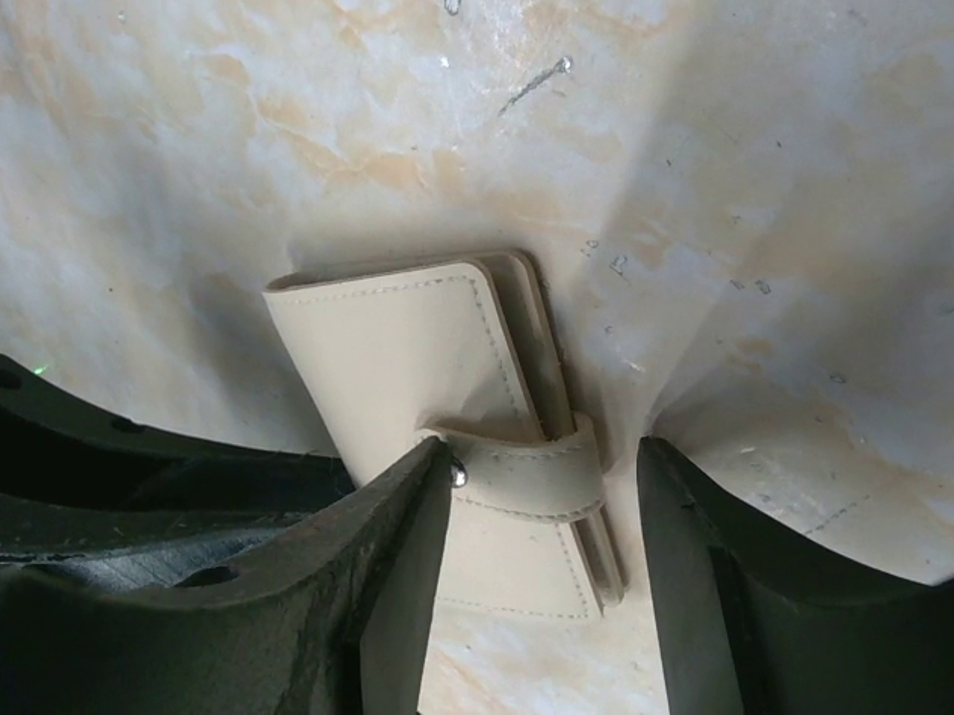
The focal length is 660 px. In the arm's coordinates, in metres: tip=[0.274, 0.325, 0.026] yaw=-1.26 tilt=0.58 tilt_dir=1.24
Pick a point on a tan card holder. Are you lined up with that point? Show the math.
Tan card holder: at (419, 343)
Going straight down, the gripper lands at: (547, 446)
Offset right in the image ≈ -0.032 m
Offset up in the image ≈ 0.020 m
Image right, in the arm's axes = (cos(yaw), sin(yaw)) = (cos(-1.26), sin(-1.26)) = (0.306, -0.952)
Image up, in the arm's axes = (-sin(yaw), cos(yaw)) = (0.952, 0.306)
Move = offset right × image right + offset up × image up = -0.032 × (0.306, -0.952) + 0.020 × (0.952, 0.306) = (0.009, 0.037) m
Goal = tip + move = (0.274, 0.325) + (0.009, 0.037) = (0.283, 0.362) m
Length of the move = √(0.009² + 0.037²) = 0.038 m
Lined up (within 0.02 m)? 0.038 ≥ 0.02, so no
